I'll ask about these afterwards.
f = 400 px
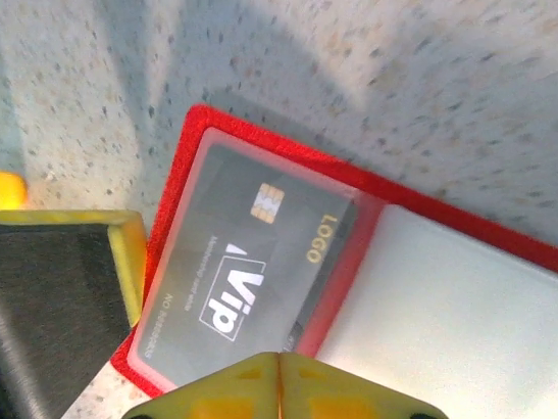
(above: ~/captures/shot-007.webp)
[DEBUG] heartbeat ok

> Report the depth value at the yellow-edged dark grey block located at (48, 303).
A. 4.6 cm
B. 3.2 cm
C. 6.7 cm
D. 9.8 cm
D.
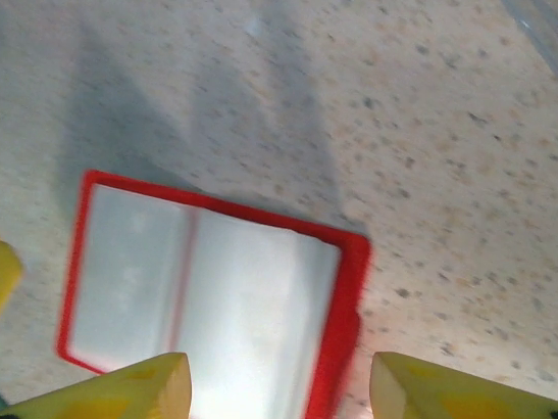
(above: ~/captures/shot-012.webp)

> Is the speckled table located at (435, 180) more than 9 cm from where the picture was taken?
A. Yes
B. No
A.
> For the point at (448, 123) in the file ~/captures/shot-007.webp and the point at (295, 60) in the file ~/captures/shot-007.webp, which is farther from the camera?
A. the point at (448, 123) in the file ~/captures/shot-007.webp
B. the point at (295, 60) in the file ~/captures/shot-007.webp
B.
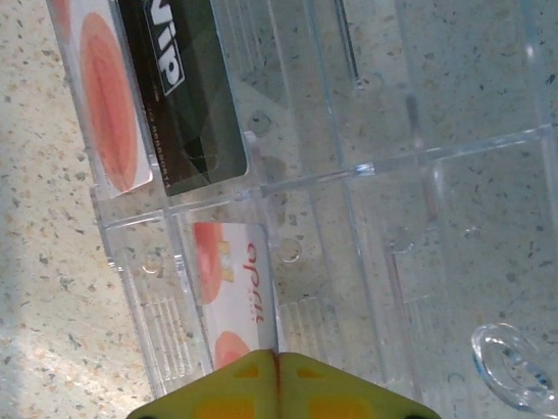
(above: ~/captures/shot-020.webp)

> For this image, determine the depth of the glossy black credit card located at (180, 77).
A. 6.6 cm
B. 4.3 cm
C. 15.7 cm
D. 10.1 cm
D.
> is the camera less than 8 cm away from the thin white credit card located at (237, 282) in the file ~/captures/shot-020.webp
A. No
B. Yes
A.
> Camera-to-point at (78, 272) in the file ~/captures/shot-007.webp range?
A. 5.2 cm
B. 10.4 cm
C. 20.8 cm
B.
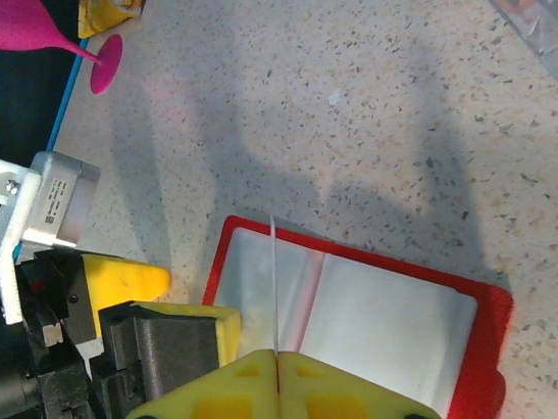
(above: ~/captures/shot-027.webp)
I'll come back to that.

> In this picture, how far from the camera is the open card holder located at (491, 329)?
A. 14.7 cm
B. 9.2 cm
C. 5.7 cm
A.
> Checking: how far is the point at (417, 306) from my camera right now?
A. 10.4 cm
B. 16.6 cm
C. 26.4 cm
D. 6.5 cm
B.
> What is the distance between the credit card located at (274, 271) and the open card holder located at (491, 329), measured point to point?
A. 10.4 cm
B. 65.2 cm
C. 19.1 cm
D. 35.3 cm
A.
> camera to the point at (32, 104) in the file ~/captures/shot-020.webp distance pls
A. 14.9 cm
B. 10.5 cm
A.
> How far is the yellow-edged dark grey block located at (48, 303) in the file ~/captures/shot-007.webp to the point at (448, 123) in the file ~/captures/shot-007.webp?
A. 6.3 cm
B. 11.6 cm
B.
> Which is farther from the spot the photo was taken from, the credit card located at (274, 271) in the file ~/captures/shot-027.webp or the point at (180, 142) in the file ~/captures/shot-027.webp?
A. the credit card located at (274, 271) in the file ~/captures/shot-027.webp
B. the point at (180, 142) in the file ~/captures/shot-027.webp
B.
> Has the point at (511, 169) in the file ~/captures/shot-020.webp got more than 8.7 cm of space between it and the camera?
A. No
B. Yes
B.
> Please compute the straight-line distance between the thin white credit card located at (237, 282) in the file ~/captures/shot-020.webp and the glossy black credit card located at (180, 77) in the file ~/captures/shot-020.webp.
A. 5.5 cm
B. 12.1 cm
A.
